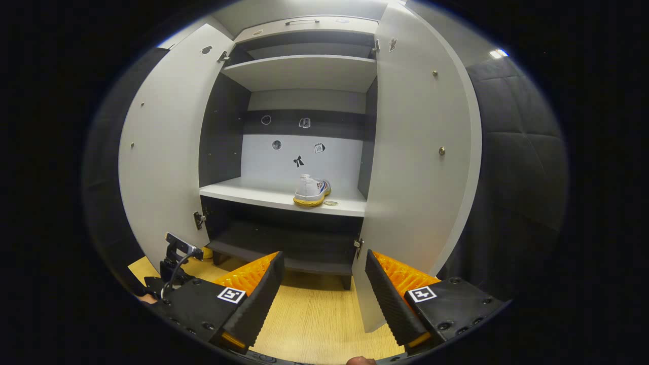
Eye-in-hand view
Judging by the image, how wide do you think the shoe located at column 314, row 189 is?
6.5 centimetres.
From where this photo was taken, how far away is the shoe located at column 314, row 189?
34.1 centimetres.
